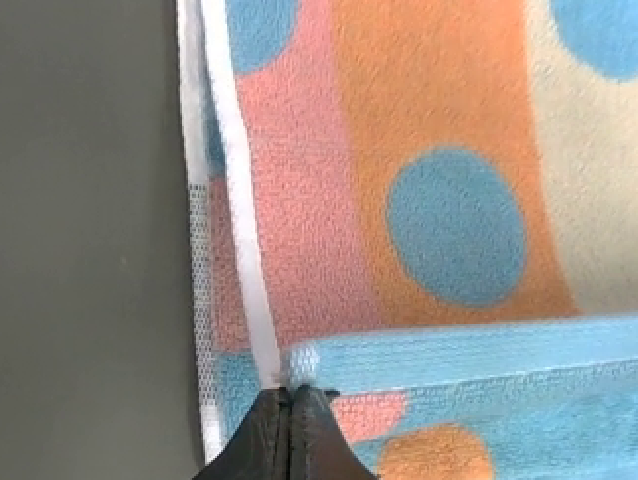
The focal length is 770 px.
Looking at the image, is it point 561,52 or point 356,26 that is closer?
point 356,26

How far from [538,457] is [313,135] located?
0.403 ft

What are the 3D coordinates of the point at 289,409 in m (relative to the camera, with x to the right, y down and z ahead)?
(-0.005, 0.029, 0.129)

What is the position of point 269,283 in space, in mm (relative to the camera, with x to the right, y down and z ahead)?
(-13, 11, 197)

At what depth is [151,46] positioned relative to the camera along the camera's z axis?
20.1 centimetres

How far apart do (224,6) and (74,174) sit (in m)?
0.058

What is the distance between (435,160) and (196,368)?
8.8 cm

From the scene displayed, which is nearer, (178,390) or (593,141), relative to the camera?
(178,390)

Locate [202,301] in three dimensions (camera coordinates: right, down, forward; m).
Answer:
(-0.031, 0.016, 0.204)

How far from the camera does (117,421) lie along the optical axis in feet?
0.642

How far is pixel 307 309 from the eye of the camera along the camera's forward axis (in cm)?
20.0

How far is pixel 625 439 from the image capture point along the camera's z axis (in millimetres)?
252

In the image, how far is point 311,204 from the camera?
8.06 inches

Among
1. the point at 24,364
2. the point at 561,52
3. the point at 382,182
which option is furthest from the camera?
the point at 561,52

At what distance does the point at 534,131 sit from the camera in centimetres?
23.5

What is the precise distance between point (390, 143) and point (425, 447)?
87 millimetres

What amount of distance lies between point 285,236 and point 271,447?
0.098 m

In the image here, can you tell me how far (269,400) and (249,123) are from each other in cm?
8.9

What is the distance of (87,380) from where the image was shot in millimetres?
193

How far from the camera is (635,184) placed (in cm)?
24.7

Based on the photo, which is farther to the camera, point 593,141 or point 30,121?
point 593,141

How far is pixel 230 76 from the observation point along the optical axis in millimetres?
201

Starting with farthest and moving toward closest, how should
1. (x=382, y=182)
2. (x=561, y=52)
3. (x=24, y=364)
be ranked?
(x=561, y=52)
(x=382, y=182)
(x=24, y=364)
